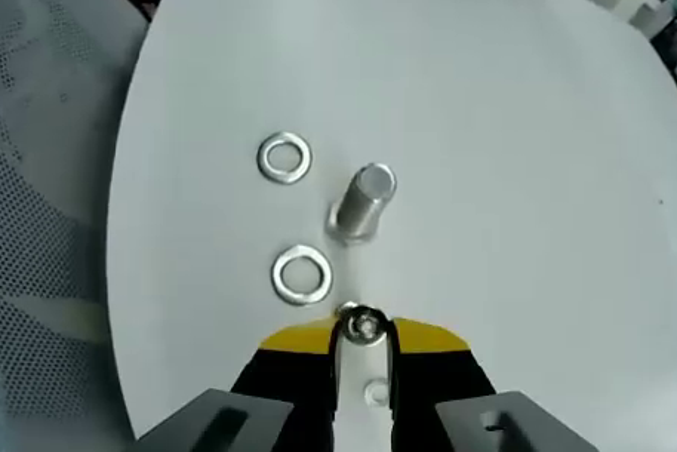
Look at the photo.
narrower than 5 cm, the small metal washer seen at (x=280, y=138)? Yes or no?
yes
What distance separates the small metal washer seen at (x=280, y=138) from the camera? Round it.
21 cm
